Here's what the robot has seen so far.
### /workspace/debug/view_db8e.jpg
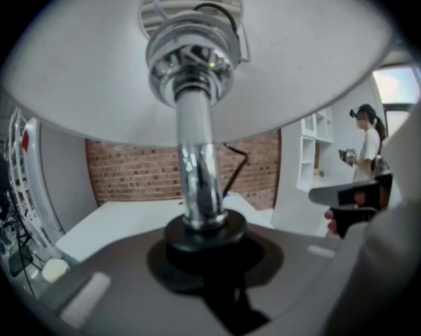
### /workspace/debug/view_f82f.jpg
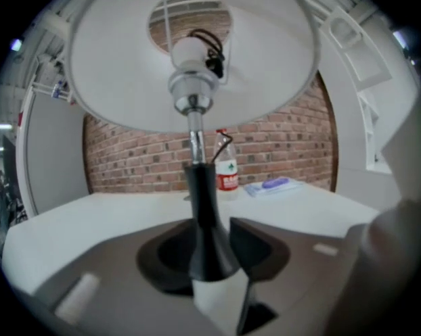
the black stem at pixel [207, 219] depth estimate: 4.1 in
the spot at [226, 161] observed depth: 11.0 in
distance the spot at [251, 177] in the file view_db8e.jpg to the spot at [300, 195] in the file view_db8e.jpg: 20.7 in
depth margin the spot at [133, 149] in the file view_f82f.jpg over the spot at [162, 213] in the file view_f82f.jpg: 11.5 in
